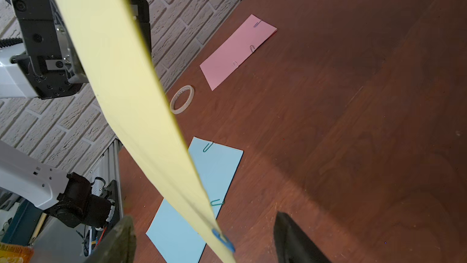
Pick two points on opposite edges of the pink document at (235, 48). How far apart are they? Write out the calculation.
Real size ≈ 20.8 cm
Opposite edges: (205, 77), (264, 22)
Apparent size = √((264 − 205)² + (77 − 22)²) = 81 px
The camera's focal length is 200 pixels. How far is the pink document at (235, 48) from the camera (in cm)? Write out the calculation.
Distance = focal length × real size ÷ apparent size = 200 × 20.8 ÷ 81 = 51.4 cm
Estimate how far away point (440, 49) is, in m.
0.25
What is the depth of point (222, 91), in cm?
49.8
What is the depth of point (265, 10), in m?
0.57
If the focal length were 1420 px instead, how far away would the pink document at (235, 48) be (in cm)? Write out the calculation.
Distance = focal length × real size ÷ apparent size = 1420 × 20.8 ÷ 81 = 364.6 cm
